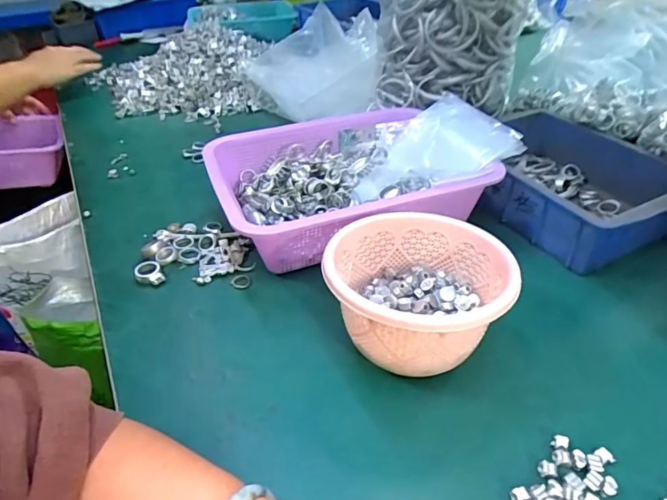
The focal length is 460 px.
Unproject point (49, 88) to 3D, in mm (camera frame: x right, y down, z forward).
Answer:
(-579, -329, 940)

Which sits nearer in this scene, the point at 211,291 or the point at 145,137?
the point at 211,291

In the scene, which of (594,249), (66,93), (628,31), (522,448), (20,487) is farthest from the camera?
(66,93)

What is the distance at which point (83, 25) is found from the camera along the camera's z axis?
108.3 centimetres

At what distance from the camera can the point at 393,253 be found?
0.440 meters

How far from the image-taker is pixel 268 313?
0.444 m

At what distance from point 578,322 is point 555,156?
29.2cm

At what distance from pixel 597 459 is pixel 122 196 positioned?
23.65 inches

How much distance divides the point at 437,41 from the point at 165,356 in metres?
0.524

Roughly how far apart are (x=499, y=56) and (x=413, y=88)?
12.5 centimetres

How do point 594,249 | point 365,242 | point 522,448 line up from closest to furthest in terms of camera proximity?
point 522,448
point 365,242
point 594,249

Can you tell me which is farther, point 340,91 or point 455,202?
point 340,91

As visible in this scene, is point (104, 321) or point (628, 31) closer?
point (104, 321)

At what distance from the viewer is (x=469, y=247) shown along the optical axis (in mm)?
413

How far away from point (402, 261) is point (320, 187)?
0.174 metres

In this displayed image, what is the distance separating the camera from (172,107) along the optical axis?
838 millimetres

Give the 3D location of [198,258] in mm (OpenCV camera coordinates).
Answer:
(-148, 9, 509)

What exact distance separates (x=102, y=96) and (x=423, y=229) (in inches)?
30.95

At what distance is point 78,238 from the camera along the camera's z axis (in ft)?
2.304

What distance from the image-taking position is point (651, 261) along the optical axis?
1.657 feet

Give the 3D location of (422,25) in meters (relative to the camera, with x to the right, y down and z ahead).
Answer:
(0.117, -0.297, 0.612)

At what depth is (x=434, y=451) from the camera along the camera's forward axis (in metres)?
0.339

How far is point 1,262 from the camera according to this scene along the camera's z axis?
0.643 metres
